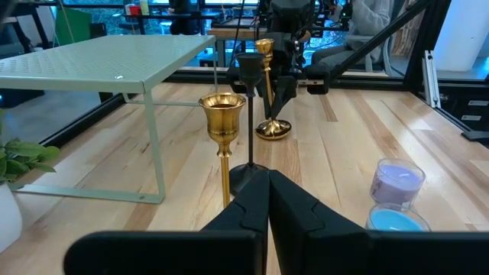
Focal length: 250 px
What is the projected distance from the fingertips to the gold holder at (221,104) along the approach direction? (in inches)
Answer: Roughly 3.4in ahead of the tips.
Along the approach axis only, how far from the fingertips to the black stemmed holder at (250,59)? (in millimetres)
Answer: I'd say 182mm.
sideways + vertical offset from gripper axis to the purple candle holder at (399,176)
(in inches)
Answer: Go 7.0in to the right and 3.5in down.
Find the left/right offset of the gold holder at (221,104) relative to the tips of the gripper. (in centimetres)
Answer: 2.8cm to the left, approximately.
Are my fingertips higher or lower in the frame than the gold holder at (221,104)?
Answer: The fingertips are lower in the frame.
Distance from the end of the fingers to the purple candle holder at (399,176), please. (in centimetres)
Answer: I estimate 26.4cm.
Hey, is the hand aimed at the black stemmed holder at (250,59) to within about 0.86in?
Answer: No.
